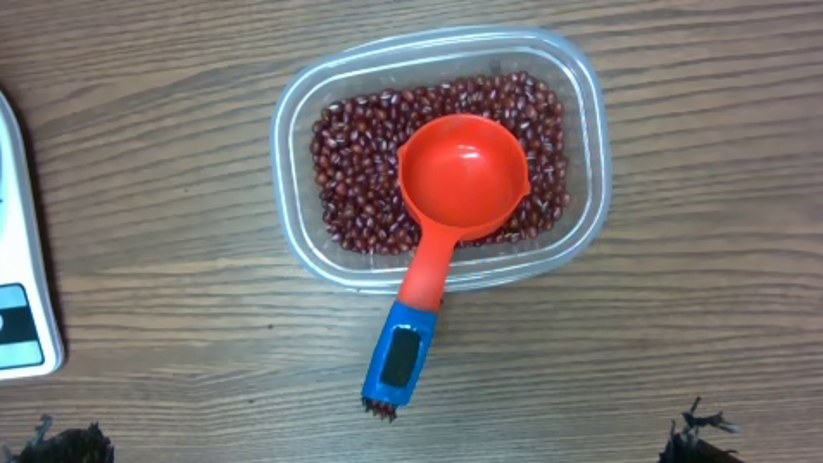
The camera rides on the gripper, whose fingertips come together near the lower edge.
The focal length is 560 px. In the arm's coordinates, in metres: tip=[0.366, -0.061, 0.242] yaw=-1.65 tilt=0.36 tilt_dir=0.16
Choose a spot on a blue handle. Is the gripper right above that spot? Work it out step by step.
Blue handle: pixel (399, 358)
Spot straight below the gripper: (423, 302)
Gap right in the image: about -0.010 m
Gap up in the image: about -0.025 m
Image right, in the arm's axes = (cos(yaw), sin(yaw)) = (cos(-1.65), sin(-1.65)) = (-0.079, -0.997)
Image up, in the arm's axes = (-sin(yaw), cos(yaw)) = (0.997, -0.079)
Move = gap right * image right + gap up * image up = -0.010 * (-0.079, -0.997) + (-0.025) * (0.997, -0.079) = (-0.024, 0.012) m
Goal = tip + move = (0.366, -0.061) + (-0.024, 0.012) = (0.342, -0.049) m
Length of the move = sqrt((-0.024)^2 + 0.012^2) = 0.027 m
Lined up (within 0.02 m)? 0.027 >= 0.02, so no
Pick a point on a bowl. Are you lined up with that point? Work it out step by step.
Bowl: pixel (430, 57)
Spot straight below the gripper: (423, 302)
Gap right in the image: about 0.002 m
Gap up in the image: about 0.116 m
Image right, in the arm's axes = (cos(yaw), sin(yaw)) = (cos(-1.65), sin(-1.65)) = (-0.079, -0.997)
Image up, in the arm's axes = (-sin(yaw), cos(yaw)) = (0.997, -0.079)
Move = gap right * image right + gap up * image up = 0.002 * (-0.079, -0.997) + 0.116 * (0.997, -0.079) = (0.115, -0.011) m
Goal = tip + move = (0.366, -0.061) + (0.115, -0.011) = (0.481, -0.072) m
Length of the move = sqrt(0.115^2 + (-0.011)^2) = 0.116 m
Lined up (within 0.02 m)? 0.116 >= 0.02, so no
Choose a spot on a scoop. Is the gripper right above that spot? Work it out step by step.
Scoop: pixel (464, 163)
Spot straight below the gripper: (423, 302)
Gap right in the image: about 0.020 m
Gap up in the image: about 0.067 m
Image right, in the arm's axes = (cos(yaw), sin(yaw)) = (cos(-1.65), sin(-1.65)) = (-0.079, -0.997)
Image up, in the arm's axes = (-sin(yaw), cos(yaw)) = (0.997, -0.079)
Move = gap right * image right + gap up * image up = 0.020 * (-0.079, -0.997) + 0.067 * (0.997, -0.079) = (0.065, -0.025) m
Goal = tip + move = (0.366, -0.061) + (0.065, -0.025) = (0.431, -0.086) m
Length of the move = sqrt(0.065^2 + (-0.025)^2) = 0.070 m
Lined up (within 0.02 m)? 0.070 >= 0.02, so no
